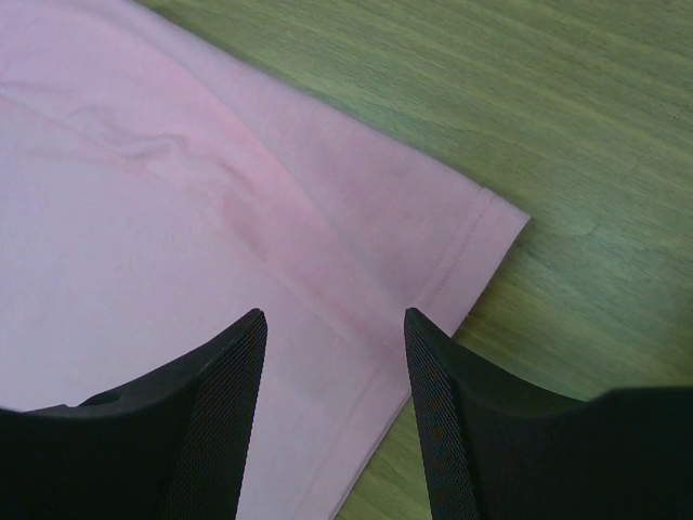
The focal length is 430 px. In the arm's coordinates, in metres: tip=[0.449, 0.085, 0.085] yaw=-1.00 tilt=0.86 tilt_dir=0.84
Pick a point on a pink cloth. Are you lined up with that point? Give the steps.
Pink cloth: pixel (181, 192)
Spot straight below the gripper: (378, 294)
Error right in the picture ≈ -0.114 m
Error up in the picture ≈ 0.056 m
Picture right, in the arm's axes = (cos(yaw), sin(yaw)) = (cos(-1.00), sin(-1.00)) = (0.540, -0.841)
Picture up, in the arm's axes = (-sin(yaw), cos(yaw)) = (0.841, 0.540)
Move = error right × picture right + error up × picture up = -0.114 × (0.540, -0.841) + 0.056 × (0.841, 0.540) = (-0.014, 0.126) m
Goal = tip + move = (0.449, 0.085) + (-0.014, 0.126) = (0.435, 0.211) m
Length of the move = √((-0.014)² + 0.126²) = 0.127 m
Lined up (within 0.02 m)? 0.127 ≥ 0.02, so no
